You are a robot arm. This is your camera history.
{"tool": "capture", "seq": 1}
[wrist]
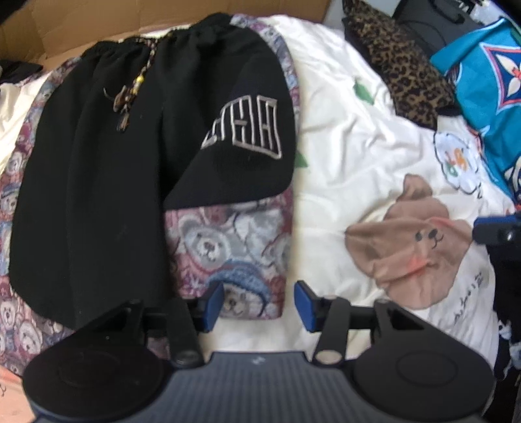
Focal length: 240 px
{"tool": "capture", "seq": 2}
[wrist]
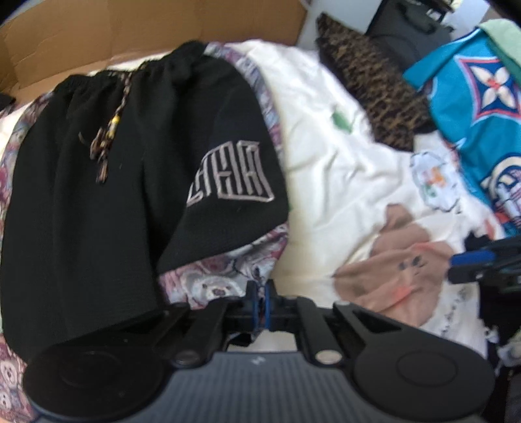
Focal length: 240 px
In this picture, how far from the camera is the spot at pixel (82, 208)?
0.202 m

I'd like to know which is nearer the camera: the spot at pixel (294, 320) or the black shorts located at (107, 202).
the spot at pixel (294, 320)

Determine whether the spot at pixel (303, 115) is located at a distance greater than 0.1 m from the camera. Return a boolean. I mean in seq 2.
true

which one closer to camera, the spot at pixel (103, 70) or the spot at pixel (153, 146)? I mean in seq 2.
the spot at pixel (153, 146)

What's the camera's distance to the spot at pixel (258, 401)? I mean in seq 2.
0.043 m

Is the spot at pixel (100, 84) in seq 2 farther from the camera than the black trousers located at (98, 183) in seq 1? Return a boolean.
true

